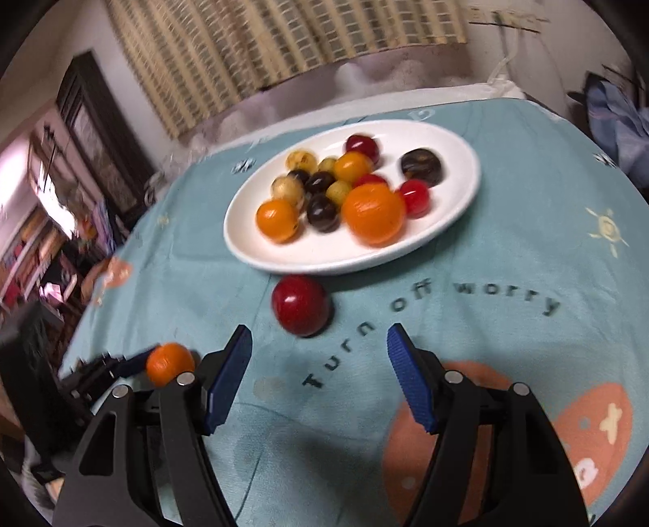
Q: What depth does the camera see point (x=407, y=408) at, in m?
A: 0.109
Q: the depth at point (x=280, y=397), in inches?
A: 5.5
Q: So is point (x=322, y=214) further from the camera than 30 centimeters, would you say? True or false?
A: false
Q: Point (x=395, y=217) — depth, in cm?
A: 16.3
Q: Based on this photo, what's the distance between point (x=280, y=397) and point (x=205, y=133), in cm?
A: 138.1
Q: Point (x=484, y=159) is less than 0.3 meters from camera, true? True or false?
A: true
